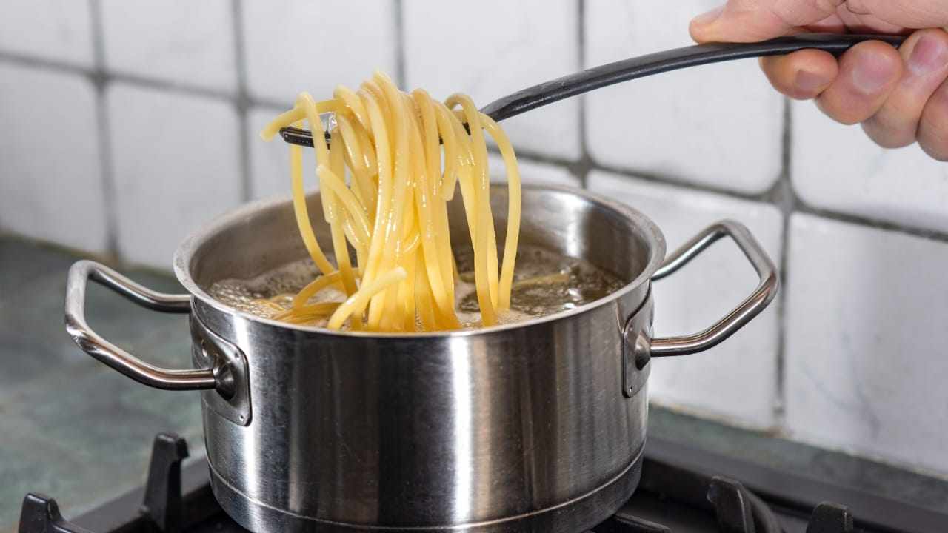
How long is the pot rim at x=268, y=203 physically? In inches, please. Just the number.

7.7

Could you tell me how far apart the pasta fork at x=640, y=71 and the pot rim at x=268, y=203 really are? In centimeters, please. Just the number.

17.5

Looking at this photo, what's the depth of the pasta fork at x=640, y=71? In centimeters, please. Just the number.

81.8

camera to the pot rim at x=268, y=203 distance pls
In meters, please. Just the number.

0.877

